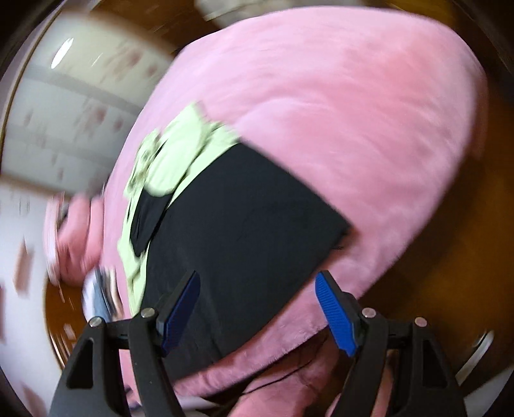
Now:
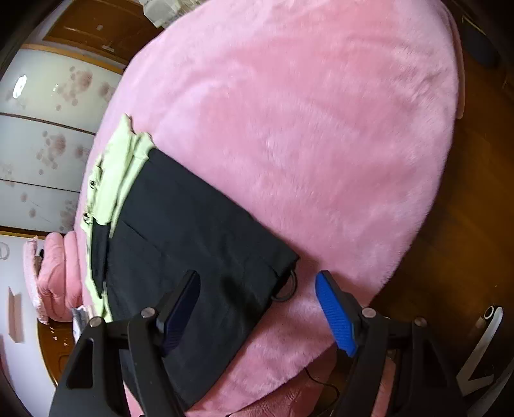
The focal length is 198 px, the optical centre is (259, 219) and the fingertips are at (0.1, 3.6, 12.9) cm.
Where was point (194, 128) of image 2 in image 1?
[282, 133]
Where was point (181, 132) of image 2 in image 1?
[270, 133]
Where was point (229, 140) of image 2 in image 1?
[311, 149]
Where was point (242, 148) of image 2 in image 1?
[321, 157]
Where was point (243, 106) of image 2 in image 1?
[323, 128]
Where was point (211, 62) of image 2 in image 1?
[293, 83]
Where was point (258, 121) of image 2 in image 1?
[333, 142]
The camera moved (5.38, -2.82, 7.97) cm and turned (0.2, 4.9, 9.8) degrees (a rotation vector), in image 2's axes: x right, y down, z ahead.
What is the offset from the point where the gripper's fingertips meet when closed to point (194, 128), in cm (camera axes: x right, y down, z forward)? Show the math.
Same point in image 1: (282, 133)
Lens distortion: too large to triangulate
Depth by eye: about 17.6 cm
Right of the camera: about -6.5 cm
Down from the camera: about -9.2 cm
Offset = (right, down, depth) - fingertips = (-6.5, -9.2, 17.6) - (0.1, 3.6, 12.9) = (-6.6, -12.8, 4.7) cm
Between the fingers? no
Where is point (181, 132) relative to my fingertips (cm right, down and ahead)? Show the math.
Same point in image 1: (270, 133)
Lens distortion: too large to triangulate
Depth by eye: about 18.6 cm
Right of the camera: about -8.3 cm
Down from the camera: about -9.3 cm
Offset = (right, down, depth) - fingertips = (-8.3, -9.3, 18.6) - (0.1, 3.6, 12.9) = (-8.4, -12.9, 5.7) cm
Between the fingers? no
